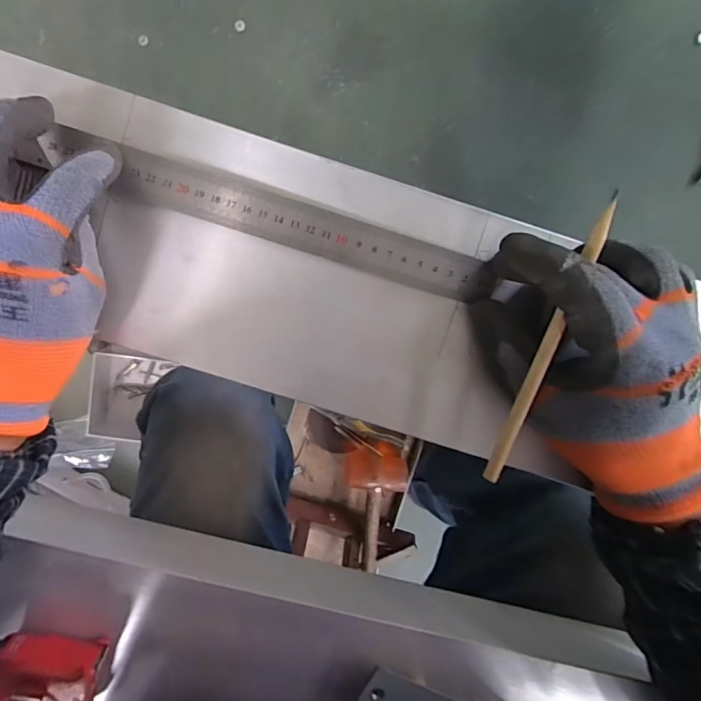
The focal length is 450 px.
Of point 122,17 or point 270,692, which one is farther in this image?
point 122,17

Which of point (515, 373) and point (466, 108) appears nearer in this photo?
point (515, 373)

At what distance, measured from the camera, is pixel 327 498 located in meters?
0.854

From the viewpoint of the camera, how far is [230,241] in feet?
0.870

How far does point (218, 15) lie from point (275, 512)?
33.28 inches

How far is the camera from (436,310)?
0.948 feet

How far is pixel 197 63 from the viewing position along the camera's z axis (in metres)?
0.771

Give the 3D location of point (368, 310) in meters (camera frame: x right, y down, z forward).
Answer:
(0.009, -0.026, 0.285)

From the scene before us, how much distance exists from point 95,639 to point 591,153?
3.235ft

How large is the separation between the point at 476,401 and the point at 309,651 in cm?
20.8

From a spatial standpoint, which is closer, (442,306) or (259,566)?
(442,306)

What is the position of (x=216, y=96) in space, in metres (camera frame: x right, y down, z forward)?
(-0.254, -0.478, 0.785)

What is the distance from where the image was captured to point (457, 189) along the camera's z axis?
2.778ft

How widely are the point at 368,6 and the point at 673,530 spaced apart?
87.7cm

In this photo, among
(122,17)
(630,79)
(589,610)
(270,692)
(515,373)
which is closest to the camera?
(515,373)

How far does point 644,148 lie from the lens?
0.847 meters

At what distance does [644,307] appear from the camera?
0.243 m

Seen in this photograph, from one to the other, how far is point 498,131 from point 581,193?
0.187 m

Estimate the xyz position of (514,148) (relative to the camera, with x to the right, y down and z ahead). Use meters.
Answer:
(0.292, -0.372, 0.839)

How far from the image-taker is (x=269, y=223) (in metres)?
0.264

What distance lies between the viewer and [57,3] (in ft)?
2.308

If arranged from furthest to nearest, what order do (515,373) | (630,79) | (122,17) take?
(630,79), (122,17), (515,373)

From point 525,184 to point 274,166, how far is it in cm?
72.7
